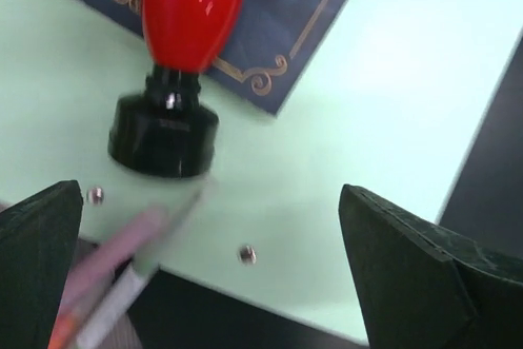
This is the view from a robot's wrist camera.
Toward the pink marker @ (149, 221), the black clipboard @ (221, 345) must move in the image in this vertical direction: up.
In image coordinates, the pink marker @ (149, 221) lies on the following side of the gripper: left.
